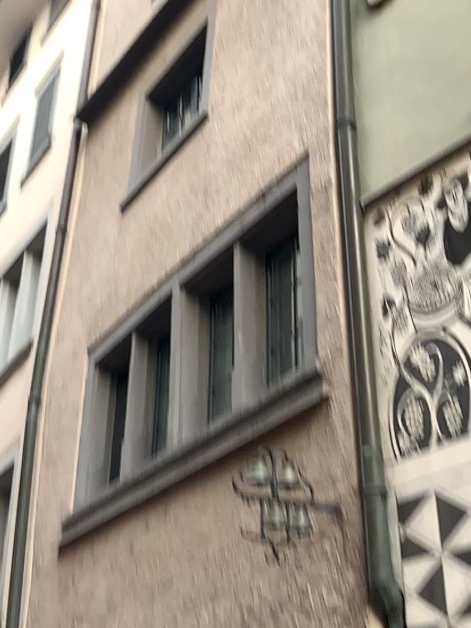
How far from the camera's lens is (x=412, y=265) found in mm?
4578

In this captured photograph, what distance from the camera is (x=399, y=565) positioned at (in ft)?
13.7

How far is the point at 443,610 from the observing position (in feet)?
12.9

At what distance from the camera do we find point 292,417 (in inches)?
181

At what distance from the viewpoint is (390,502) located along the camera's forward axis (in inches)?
170

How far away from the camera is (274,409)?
15.0 feet

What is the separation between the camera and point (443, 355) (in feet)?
14.0

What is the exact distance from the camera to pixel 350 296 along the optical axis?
4853 millimetres

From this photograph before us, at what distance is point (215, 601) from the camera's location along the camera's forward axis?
5.15m
